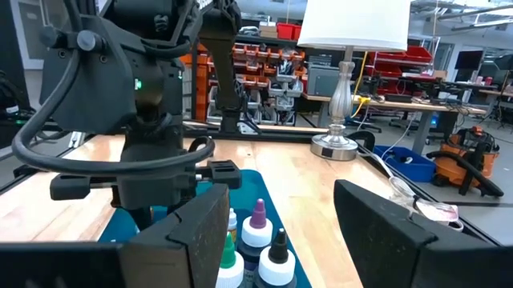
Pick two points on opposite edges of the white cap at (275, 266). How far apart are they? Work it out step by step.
Physical size ≈ 2.6 cm
Edges: (259, 264), (294, 270)
Apparent size = √((294 - 259)² + (270 - 264)²) = 36 px
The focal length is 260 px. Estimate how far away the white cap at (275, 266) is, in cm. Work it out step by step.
Depth = focal length · physical size / apparent size = 260 · 2.6 / 36 = 18.8 cm
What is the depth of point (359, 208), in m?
0.08
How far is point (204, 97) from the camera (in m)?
2.82
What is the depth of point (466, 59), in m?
3.04
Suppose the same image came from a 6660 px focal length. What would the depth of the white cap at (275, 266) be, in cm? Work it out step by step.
Depth = focal length · physical size / apparent size = 6660 · 2.6 / 36 = 481.0 cm
